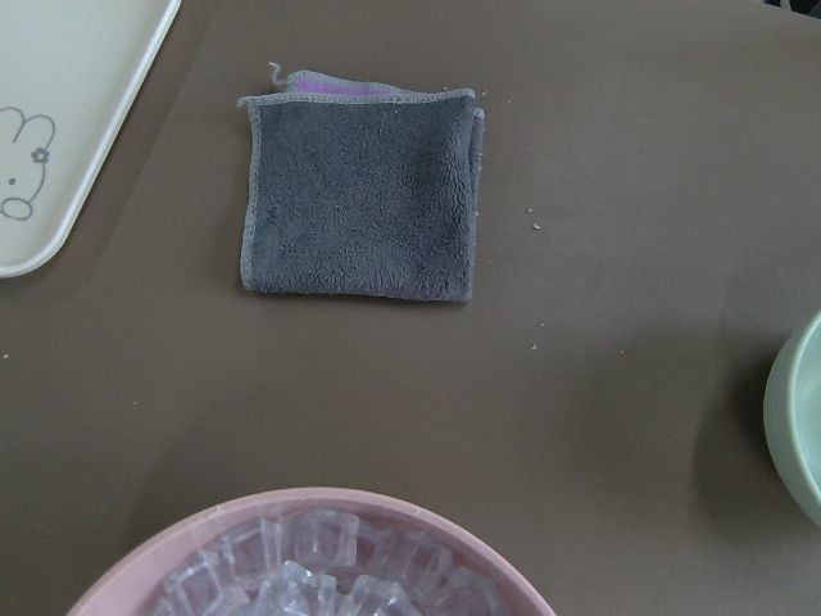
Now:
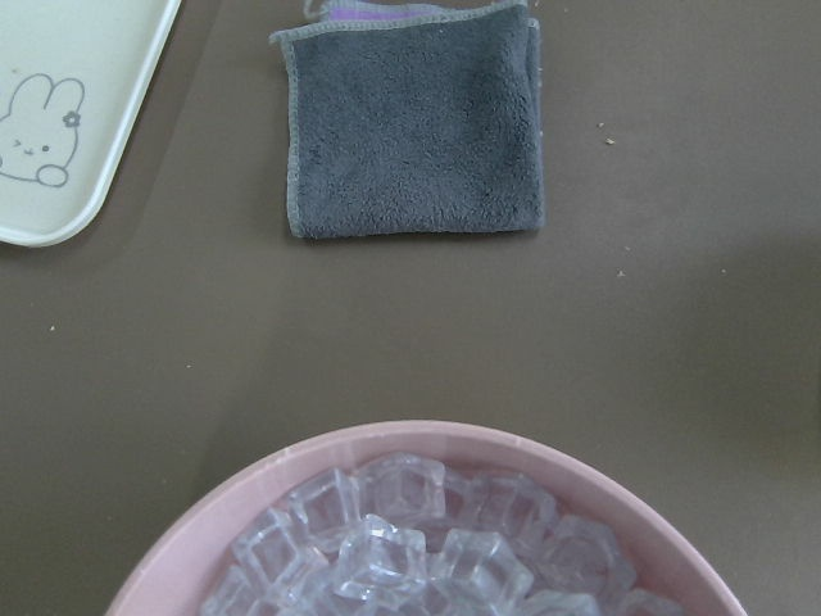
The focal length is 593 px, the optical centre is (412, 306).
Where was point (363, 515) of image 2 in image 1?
[283, 560]
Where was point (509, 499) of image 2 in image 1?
[412, 552]
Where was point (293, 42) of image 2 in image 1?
[259, 107]
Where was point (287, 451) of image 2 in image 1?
[219, 508]
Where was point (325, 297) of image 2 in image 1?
[269, 346]
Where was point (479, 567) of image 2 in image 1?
[380, 611]
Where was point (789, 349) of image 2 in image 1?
[671, 425]
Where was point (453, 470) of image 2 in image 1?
[367, 522]
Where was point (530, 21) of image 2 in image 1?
[476, 110]
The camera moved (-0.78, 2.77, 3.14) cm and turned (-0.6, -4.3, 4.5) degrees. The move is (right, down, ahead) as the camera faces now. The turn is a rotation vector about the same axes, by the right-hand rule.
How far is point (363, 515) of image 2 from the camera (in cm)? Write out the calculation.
Same point in image 1: (283, 560)
Lens distortion: small
With the camera's turn undone = (283, 560) rotated by (0.6, 4.3, -4.5) degrees = (349, 557)
Parallax in y = 557 - 515 = 42 px
Pixels from centre = 557 - 306 = 251 px
Depth = (focal length * move down - pixels from centre * move ahead) / parallax = (593 * 2.77 - 251 * 3.14) / 42 = (1642.61 - 788.14) / 42 = 854.47 / 42 = 20.3 cm
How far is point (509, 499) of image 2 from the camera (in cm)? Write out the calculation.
Same point in image 1: (412, 552)
Lens distortion: small
With the camera's turn undone = (412, 552) rotated by (0.6, 4.3, -4.5) degrees = (476, 543)
Parallax in y = 543 - 499 = 44 px
Pixels from centre = 543 - 306 = 237 px
Depth = (focal length * move down - pixels from centre * move ahead) / parallax = (593 * 2.77 - 237 * 3.14) / 44 = (1642.61 - 744.18) / 44 = 898.43 / 44 = 20.4 cm
